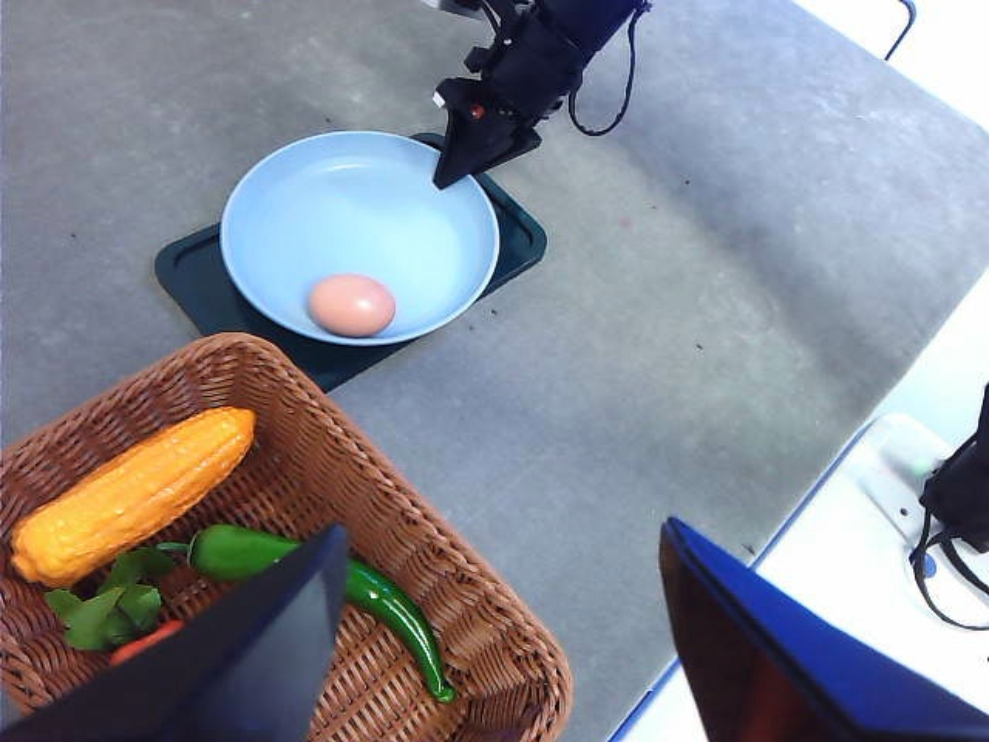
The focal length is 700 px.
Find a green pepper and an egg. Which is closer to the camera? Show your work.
Green pepper: at (224, 552), depth ≈ 37.4 cm
Egg: at (351, 305), depth ≈ 48.0 cm
Compare the depths: 37.4 < 48.0
Closer to the camera: green pepper
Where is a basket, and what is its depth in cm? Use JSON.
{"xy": [311, 472], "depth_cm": 42.5}
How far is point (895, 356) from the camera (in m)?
0.599
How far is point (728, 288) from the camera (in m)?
0.605
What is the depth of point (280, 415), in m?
0.429
